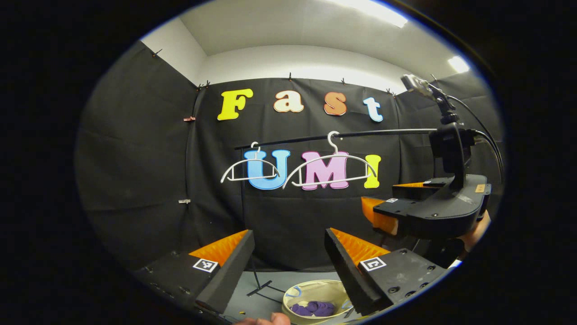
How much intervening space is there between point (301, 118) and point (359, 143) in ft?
1.67

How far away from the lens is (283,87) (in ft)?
3.46

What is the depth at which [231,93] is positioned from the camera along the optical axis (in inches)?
40.22

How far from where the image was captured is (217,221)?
0.99 m

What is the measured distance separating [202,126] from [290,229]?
114.4cm

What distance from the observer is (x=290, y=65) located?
4.267 ft

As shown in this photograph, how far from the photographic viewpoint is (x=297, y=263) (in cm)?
96.2

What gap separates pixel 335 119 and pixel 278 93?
0.52m

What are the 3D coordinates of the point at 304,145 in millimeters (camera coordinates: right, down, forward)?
(126, -138, 1019)

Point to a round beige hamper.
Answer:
(315, 289)

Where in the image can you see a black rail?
[369, 132]

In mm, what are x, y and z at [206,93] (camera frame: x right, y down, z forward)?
(-733, -706, 1010)

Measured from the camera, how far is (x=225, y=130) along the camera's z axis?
1009mm

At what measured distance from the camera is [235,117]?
1011mm

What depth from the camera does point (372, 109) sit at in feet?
3.50

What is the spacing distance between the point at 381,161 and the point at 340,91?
0.77 metres
